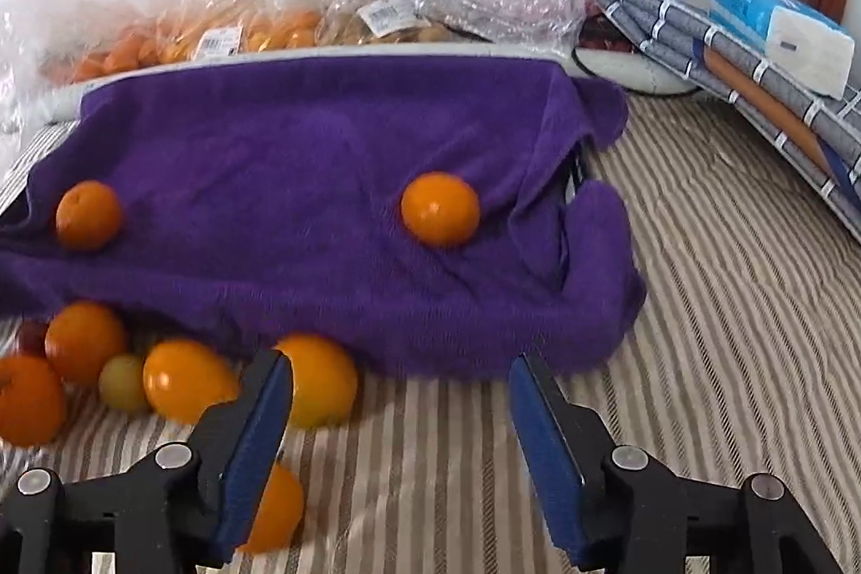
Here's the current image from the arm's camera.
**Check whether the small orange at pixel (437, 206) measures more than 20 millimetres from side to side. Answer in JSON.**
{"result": true}

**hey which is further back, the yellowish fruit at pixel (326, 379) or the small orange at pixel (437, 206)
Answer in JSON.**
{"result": "small orange"}

